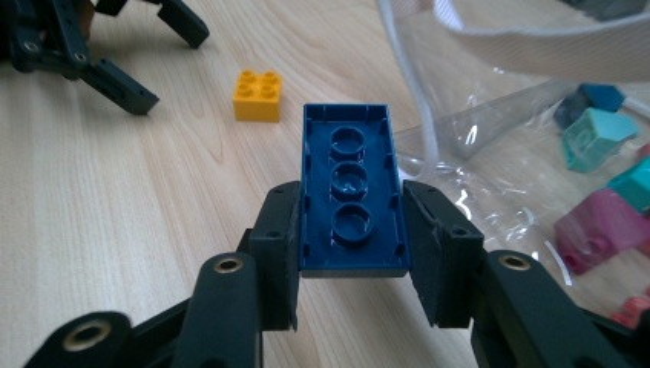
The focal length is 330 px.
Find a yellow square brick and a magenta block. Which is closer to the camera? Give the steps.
Yellow square brick: at (258, 88), depth: about 23.7 cm
Magenta block: at (603, 229), depth: about 18.4 cm
Comparison: 18.4 < 23.7
Closer: magenta block
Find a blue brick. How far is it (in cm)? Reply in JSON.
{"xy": [353, 229], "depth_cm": 9.3}
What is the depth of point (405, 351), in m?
0.153
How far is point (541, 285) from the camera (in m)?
0.060
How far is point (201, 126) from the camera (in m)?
0.236
